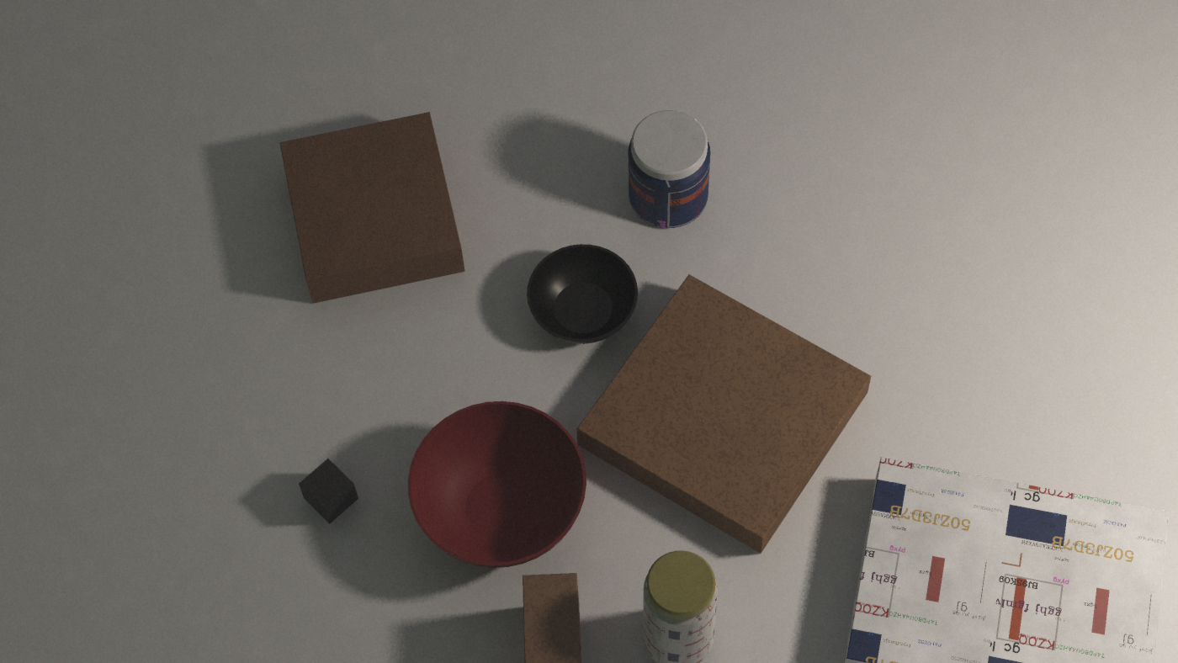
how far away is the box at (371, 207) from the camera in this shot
The depth is 2.16 m.
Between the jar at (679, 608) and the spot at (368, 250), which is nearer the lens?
The jar at (679, 608).
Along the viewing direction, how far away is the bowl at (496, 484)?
Somewhere near 2.06 m.
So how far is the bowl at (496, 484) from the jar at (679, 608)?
approx 0.29 m
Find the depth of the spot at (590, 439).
Around 2.05 m.
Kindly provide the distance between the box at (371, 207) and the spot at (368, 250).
Straight line: 0.05 m.
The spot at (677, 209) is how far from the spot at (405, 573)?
Somewhere around 0.47 m.
